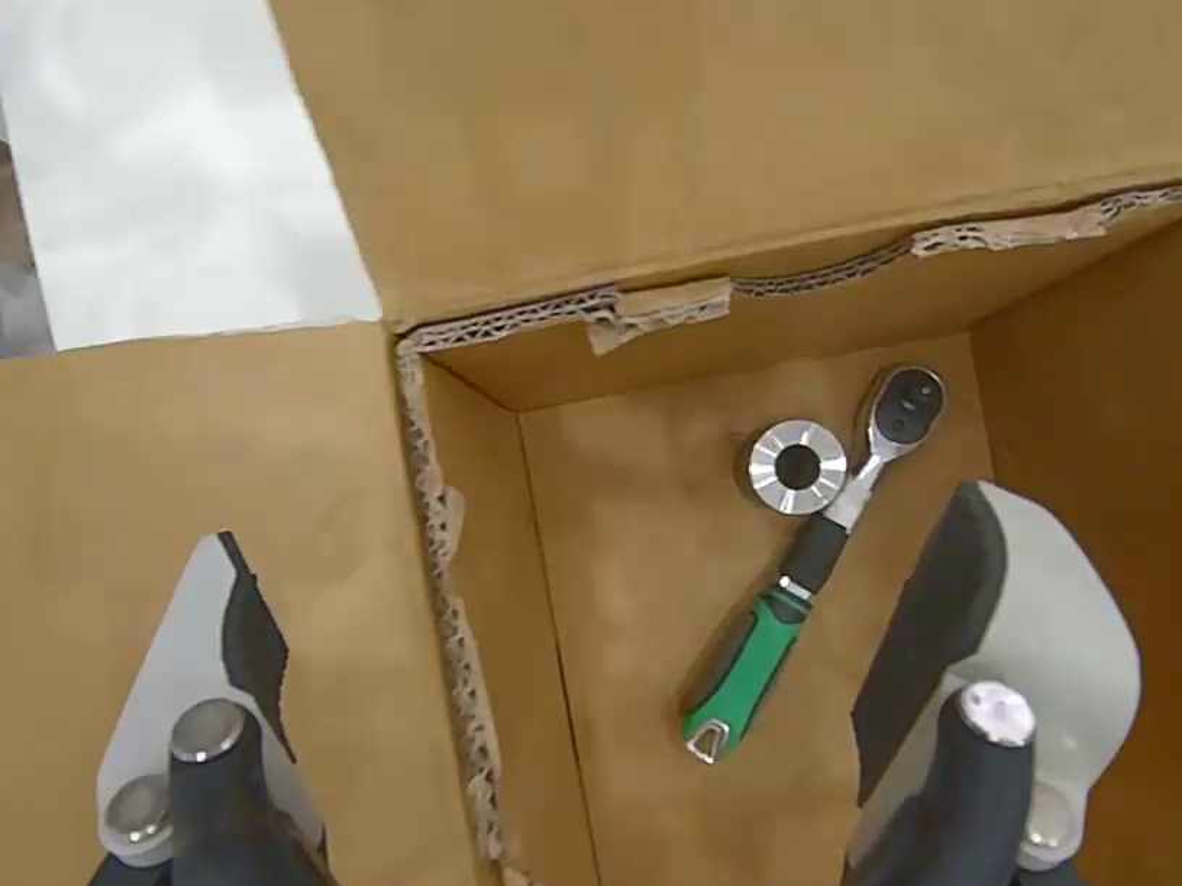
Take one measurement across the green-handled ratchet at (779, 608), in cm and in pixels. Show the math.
Physical size ~ 20.7 cm
Endpoints: (691, 753), (926, 369)
Apparent size = sqrt((926 - 691)**2 + (753 - 369)**2) = 450 px
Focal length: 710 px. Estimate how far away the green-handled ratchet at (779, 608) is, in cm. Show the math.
Depth = focal length * physical size / apparent size = 710 * 20.7 / 450 = 32.7 cm
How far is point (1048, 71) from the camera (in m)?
0.17
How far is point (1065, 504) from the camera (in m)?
0.28
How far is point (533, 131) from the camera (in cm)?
16.6
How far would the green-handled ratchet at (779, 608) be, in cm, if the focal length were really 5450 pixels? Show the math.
Depth = focal length * physical size / apparent size = 5450 * 20.7 / 450 = 250.7 cm
